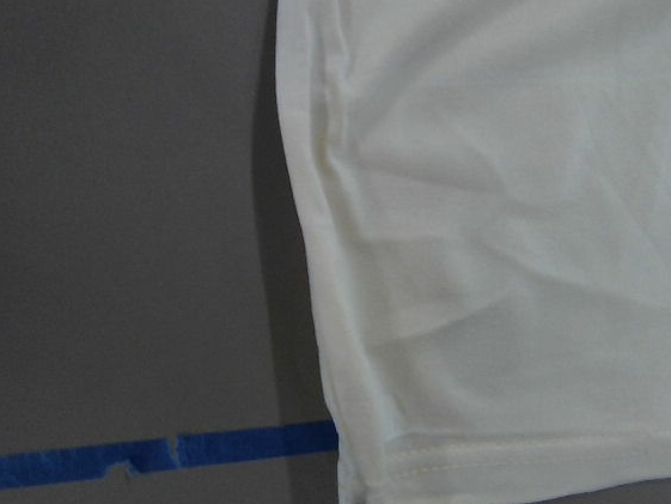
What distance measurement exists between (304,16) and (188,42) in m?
0.04

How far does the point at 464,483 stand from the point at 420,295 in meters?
0.07

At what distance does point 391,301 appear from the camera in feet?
0.60

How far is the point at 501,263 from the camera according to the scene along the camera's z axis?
0.19 metres

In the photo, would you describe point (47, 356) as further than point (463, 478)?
No

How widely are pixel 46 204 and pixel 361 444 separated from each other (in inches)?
4.57

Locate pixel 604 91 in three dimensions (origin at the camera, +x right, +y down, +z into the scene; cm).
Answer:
(9.4, -5.6, 19.4)

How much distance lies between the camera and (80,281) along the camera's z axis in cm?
16.6

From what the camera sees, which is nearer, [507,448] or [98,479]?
[98,479]

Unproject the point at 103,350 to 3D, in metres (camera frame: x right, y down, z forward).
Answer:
(-0.071, 0.030, 0.169)

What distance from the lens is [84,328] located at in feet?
0.55

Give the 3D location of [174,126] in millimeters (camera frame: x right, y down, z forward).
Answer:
(-49, -38, 167)

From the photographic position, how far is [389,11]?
17.4 cm

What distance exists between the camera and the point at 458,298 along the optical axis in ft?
0.61

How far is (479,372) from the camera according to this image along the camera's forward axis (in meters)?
0.19

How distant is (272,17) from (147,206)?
69 millimetres

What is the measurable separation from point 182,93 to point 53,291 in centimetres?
7.0

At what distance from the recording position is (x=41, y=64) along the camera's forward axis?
0.522ft

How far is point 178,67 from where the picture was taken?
0.543 feet

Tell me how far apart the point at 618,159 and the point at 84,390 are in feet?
0.64
